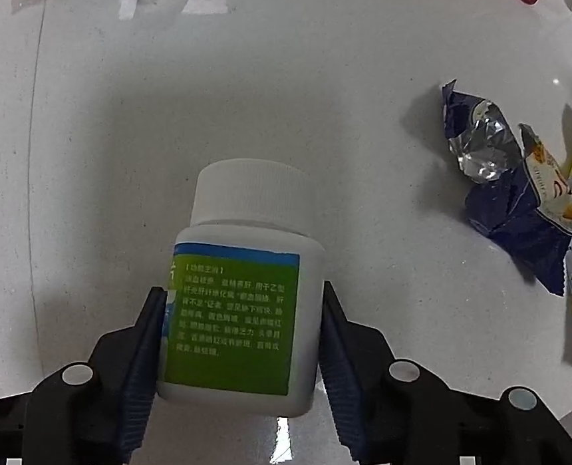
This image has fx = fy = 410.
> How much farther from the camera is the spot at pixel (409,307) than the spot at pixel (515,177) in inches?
0.9
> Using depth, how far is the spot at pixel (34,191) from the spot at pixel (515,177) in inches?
6.9
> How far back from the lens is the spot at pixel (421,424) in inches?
2.6
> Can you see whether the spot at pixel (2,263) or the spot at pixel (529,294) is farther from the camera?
spot at pixel (529,294)
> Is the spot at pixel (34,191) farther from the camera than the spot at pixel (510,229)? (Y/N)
N
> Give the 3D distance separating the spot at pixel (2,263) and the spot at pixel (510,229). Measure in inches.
7.9
